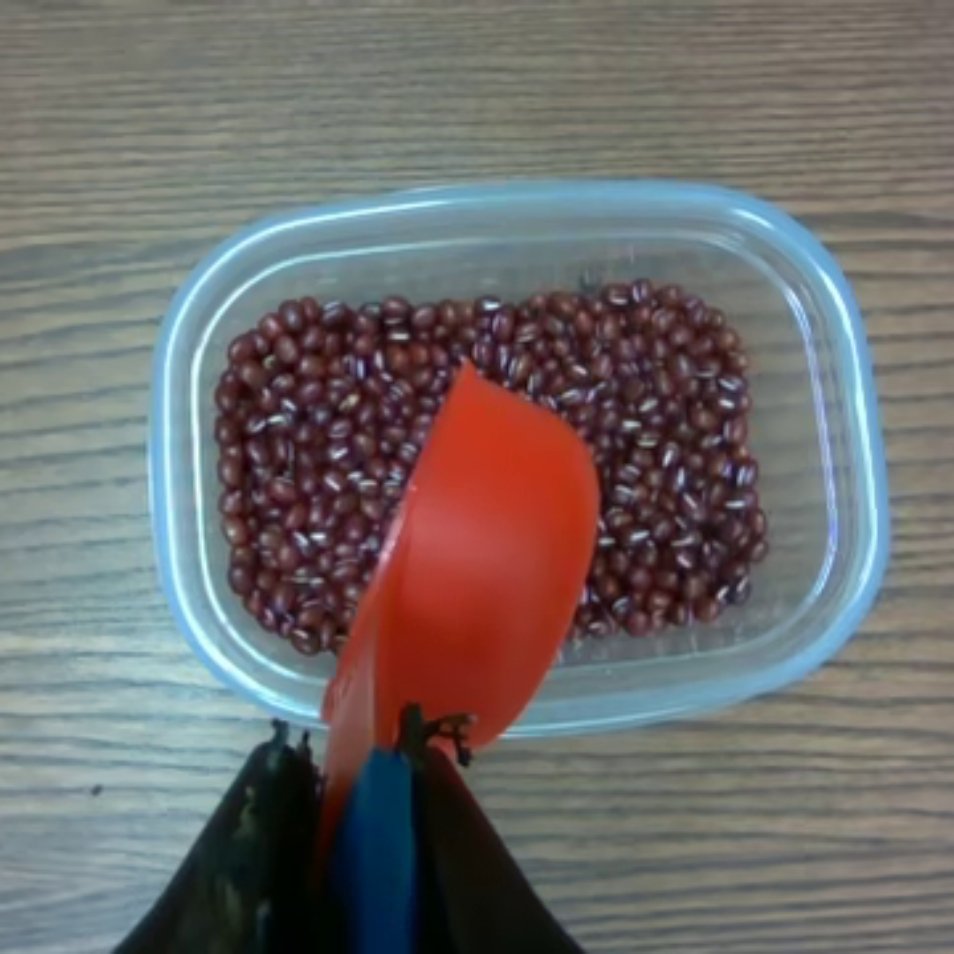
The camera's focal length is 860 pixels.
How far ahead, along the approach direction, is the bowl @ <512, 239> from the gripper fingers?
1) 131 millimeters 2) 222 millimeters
1
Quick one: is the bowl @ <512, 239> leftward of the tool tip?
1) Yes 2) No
2
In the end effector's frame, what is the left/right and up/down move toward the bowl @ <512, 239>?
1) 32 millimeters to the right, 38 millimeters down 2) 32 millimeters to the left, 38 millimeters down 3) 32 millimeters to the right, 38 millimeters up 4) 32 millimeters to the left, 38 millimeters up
3
